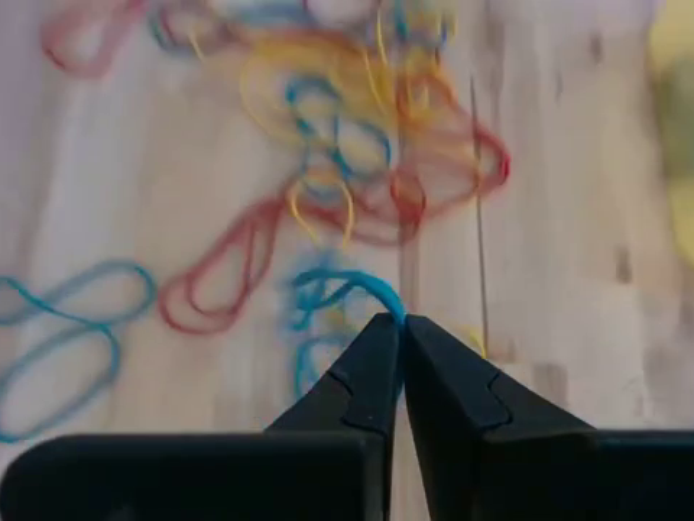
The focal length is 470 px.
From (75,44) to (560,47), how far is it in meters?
0.285

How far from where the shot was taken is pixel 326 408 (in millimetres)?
64

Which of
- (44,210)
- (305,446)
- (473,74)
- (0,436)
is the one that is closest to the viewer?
(305,446)

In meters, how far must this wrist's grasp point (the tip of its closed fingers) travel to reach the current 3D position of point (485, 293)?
0.152

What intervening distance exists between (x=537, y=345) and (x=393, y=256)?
3.47 inches

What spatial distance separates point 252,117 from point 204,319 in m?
0.111

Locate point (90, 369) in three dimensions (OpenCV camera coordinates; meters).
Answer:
(-0.120, 0.051, 0.224)

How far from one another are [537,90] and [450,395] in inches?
10.34

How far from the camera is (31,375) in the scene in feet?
0.726

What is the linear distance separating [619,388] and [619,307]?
43 millimetres

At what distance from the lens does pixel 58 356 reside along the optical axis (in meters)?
0.224

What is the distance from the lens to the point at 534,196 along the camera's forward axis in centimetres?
26.4

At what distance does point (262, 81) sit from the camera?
266 millimetres

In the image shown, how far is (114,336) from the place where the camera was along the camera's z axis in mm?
228

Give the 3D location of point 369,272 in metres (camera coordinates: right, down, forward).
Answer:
(0.012, 0.006, 0.246)

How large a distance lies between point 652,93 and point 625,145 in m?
0.044

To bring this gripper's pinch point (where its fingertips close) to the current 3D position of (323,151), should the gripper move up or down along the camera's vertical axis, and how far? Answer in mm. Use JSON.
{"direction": "up", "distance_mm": 77}

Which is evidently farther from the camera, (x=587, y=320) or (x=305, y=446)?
(x=587, y=320)

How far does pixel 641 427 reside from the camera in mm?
238

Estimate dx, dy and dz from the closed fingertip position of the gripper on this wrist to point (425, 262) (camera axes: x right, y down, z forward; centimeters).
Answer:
(2.8, -1.7, 14.1)

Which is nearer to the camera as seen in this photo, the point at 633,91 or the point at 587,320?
the point at 587,320

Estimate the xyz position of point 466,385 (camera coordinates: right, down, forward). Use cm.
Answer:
(1.8, 1.9, 7.1)

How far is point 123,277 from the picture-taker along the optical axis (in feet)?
0.771

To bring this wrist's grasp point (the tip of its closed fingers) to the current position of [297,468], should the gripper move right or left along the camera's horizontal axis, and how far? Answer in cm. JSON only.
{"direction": "left", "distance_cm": 1.8}

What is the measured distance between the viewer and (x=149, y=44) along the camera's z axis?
0.874 ft

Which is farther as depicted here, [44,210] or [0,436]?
[44,210]

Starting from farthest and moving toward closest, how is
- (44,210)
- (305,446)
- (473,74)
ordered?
(473,74), (44,210), (305,446)
